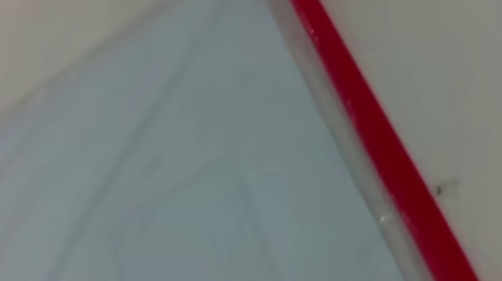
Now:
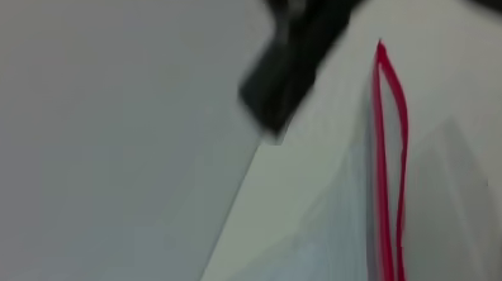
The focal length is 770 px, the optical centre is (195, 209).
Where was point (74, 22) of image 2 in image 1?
out of view
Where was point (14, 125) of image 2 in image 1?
out of view
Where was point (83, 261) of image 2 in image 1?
out of view
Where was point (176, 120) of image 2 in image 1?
out of view
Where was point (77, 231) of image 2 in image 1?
out of view
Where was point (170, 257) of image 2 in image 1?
out of view
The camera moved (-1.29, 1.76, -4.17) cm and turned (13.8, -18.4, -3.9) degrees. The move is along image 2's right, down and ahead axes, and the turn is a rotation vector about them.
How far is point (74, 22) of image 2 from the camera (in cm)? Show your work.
Same point in image 1: out of view, so can't triangulate
Estimated depth ≈ 47.3 cm
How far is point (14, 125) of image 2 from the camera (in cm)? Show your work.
Same point in image 1: out of view, so can't triangulate
Estimated depth ≈ 43.3 cm
